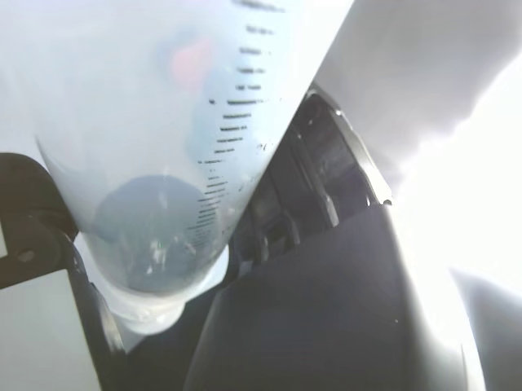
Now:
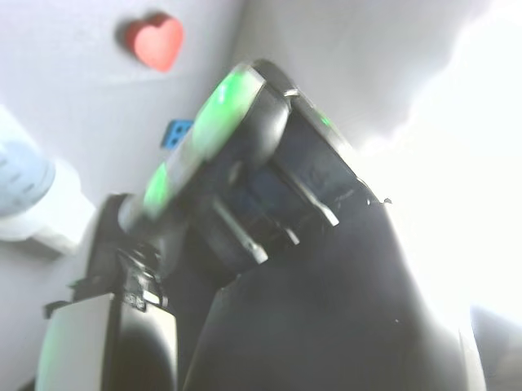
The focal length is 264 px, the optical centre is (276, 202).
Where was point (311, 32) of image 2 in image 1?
[350, 22]
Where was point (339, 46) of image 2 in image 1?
[384, 35]
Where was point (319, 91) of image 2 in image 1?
[360, 86]
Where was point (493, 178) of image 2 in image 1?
out of view
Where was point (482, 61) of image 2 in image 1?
out of view
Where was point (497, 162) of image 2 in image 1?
out of view
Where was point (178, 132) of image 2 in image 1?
hidden
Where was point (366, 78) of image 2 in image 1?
[415, 68]
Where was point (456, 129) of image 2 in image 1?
out of view
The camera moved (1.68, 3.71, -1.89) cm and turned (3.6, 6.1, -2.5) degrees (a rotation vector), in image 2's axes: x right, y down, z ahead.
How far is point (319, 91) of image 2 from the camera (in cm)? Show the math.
Same point in image 1: (360, 86)
Lens distortion: small
Corrected for the turn = (360, 86) rotated by (-3.6, -6.1, 2.5) degrees = (333, 111)
Shift in y = 111 - 91 = 20 px
Pixels from centre = 111 - 202 = -91 px
Depth = (focal length × move down - pixels from centre × move ahead) / shift = (264 × 3.71 - (-91) × (-1.89)) / 20 = (979.44 - 171.99) / 20 = 807.45 / 20 = 40.4 cm
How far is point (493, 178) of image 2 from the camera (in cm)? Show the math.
Same point in image 1: out of view, so can't triangulate
Depth ≈ 40.5 cm
